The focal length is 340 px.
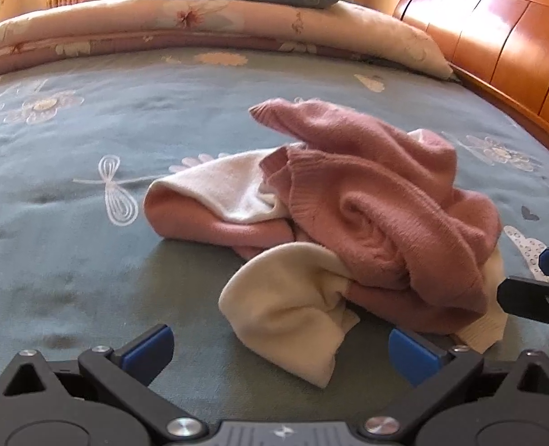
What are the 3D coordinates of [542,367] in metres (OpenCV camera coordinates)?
(0.076, 0.039, 0.066)

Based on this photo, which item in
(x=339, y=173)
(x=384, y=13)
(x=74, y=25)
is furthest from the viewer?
(x=384, y=13)

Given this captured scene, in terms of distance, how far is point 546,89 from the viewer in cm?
70.1

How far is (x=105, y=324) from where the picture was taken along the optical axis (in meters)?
0.218

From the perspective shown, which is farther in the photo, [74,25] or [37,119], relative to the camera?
[74,25]

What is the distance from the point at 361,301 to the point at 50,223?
0.980 feet

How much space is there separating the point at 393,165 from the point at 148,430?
0.221 metres

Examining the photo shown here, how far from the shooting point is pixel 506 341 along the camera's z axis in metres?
0.239

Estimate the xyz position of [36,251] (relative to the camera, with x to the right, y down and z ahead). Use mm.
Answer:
(-223, 23, 257)

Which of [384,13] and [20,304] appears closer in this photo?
[20,304]

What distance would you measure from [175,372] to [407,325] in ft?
0.573

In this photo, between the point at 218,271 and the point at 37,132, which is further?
the point at 37,132

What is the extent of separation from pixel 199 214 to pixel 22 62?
1058 mm

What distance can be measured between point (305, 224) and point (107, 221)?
192mm

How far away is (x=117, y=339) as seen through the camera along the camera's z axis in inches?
8.31

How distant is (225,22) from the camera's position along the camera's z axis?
2.822 feet

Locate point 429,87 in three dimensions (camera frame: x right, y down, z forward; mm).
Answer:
(468, -425, 895)

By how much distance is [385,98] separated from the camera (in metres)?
0.696

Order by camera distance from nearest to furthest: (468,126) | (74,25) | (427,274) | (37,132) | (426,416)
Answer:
(426,416) → (427,274) → (37,132) → (468,126) → (74,25)

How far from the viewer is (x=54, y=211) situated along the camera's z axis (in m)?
0.298

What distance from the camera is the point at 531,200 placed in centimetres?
44.2

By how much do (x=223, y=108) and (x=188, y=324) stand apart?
1.306 feet

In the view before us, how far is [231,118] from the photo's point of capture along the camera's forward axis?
50.3cm
